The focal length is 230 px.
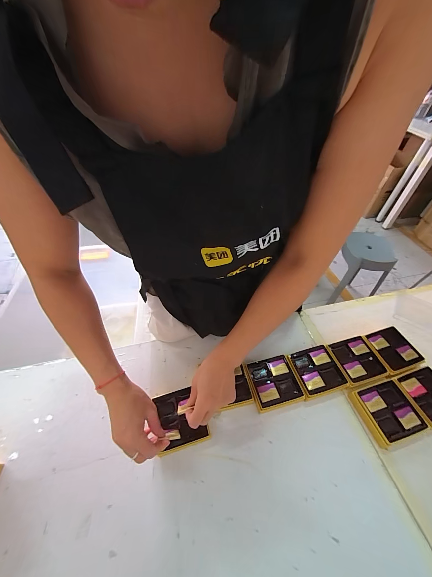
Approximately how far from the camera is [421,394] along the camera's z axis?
480 millimetres

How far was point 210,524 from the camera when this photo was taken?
0.367 m

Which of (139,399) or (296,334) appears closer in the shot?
(139,399)

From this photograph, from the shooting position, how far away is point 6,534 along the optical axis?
0.359m

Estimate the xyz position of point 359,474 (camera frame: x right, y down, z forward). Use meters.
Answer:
(0.251, 0.325, 0.403)

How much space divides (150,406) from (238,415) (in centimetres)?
18.6

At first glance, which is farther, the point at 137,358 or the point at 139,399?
the point at 137,358

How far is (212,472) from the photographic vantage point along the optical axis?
0.408 metres

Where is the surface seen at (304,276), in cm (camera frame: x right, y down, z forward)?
(11.8, -1.6, 30.5)

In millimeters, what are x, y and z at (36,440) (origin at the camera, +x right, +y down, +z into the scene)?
(-340, 286, 434)

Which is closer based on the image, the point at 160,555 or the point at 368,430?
the point at 160,555

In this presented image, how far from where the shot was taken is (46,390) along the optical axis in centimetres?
49.4

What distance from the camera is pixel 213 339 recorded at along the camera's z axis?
0.582 m

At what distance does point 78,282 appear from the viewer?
1.197ft

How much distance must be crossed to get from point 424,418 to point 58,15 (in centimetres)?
70.6

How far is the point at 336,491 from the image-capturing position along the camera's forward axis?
0.390m

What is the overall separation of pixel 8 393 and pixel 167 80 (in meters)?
0.642

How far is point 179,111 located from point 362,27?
0.124 metres

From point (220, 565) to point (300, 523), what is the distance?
13.5cm

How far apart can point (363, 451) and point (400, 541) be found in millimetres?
115

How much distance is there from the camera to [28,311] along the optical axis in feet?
3.567
